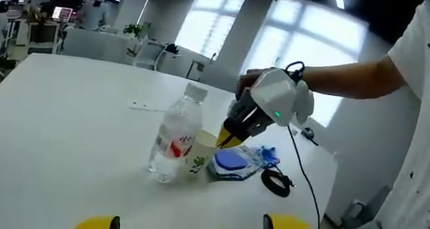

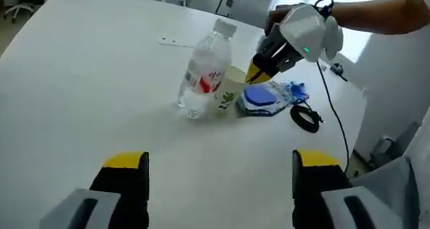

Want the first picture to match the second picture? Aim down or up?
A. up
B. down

B.

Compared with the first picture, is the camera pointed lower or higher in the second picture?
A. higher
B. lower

B.

